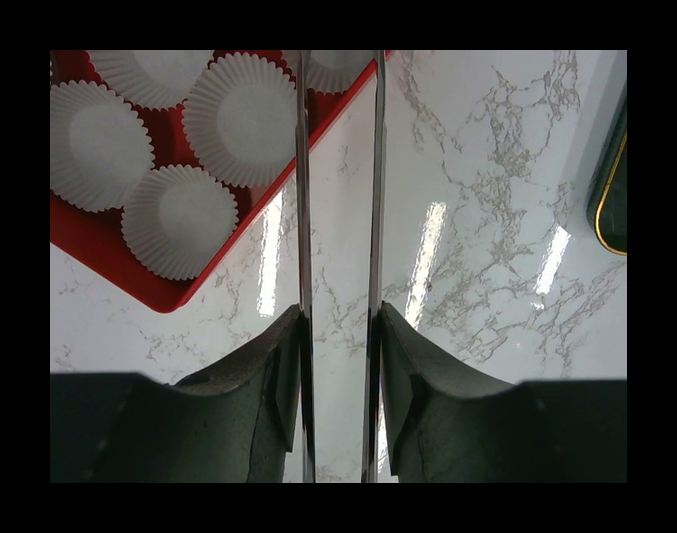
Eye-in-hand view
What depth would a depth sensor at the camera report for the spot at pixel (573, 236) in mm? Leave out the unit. 270
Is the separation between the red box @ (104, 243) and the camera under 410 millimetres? Yes.
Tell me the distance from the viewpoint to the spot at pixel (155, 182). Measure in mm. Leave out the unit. 229
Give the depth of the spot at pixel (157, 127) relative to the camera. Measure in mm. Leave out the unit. 226
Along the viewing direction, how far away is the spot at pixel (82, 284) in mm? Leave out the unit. 279
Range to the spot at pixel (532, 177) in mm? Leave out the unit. 254
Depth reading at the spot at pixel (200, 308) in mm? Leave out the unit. 288
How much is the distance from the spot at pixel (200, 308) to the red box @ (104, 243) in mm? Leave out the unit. 86
